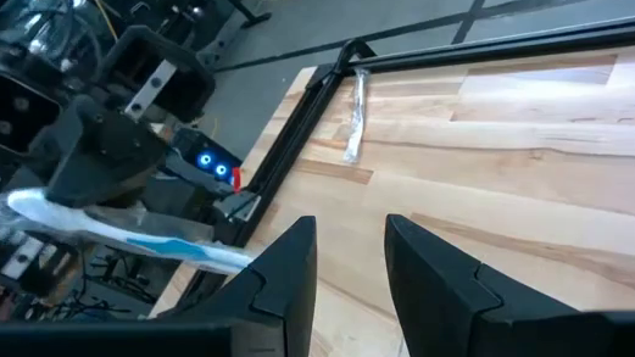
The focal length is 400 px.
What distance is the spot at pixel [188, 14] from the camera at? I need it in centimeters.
413.0 cm or so.

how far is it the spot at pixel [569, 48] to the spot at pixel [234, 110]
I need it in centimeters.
Around 345.7 cm, point to point.

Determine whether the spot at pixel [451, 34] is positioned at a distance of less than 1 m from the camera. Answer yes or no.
No

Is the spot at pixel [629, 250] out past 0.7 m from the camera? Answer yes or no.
No

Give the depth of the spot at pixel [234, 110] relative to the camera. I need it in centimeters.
Somewhere near 369.0 cm.

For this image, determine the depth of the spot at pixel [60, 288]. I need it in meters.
Roughly 0.260 m from the viewpoint.

